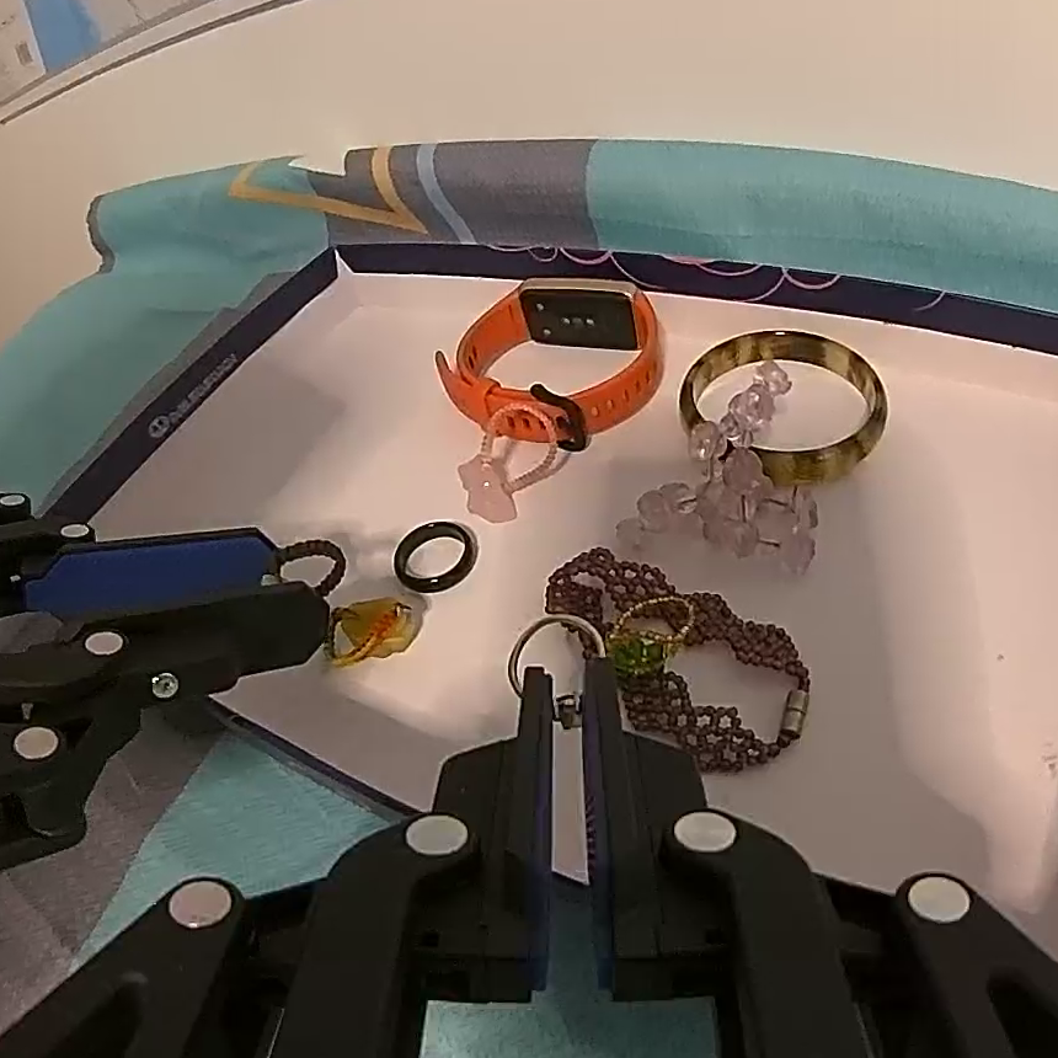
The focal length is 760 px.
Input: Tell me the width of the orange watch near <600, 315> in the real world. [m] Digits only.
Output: 0.07
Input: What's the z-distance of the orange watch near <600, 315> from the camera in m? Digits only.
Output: 0.25
